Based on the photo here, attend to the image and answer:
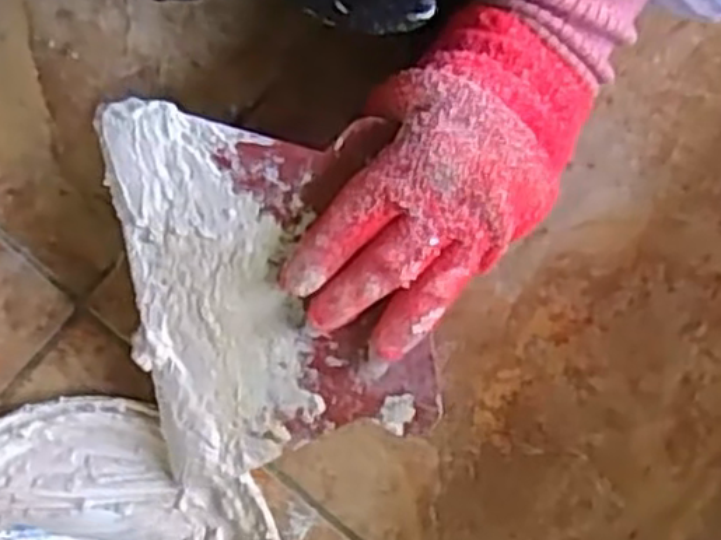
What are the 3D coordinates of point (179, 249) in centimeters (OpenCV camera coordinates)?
(-7.6, -0.9, 40.7)

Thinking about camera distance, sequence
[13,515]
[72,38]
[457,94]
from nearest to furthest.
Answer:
[457,94] < [13,515] < [72,38]

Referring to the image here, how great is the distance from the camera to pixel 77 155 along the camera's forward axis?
0.487m

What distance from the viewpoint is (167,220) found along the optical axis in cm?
40.4

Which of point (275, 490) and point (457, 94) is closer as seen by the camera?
point (457, 94)

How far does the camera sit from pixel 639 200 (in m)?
0.487

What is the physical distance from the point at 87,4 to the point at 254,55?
92 mm

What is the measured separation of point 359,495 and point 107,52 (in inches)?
10.21

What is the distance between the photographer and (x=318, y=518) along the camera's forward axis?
449 mm

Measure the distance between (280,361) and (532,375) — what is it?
0.416 ft

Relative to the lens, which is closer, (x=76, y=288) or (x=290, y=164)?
(x=290, y=164)

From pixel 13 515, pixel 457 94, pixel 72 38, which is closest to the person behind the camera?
pixel 457 94

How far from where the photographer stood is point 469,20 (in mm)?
391

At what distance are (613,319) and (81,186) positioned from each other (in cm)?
27.2

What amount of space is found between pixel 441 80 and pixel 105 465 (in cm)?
23.6

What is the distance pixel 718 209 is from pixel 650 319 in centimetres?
6.7

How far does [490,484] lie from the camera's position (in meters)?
0.453

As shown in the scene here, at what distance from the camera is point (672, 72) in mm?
505

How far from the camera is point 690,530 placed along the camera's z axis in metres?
0.452

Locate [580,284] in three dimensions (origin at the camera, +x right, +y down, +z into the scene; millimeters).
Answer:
(108, 7, 476)

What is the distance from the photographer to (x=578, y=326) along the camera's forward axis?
47.2 centimetres

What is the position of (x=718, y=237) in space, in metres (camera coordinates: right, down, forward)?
(0.177, -0.016, 0.483)

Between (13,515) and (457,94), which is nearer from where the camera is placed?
(457,94)
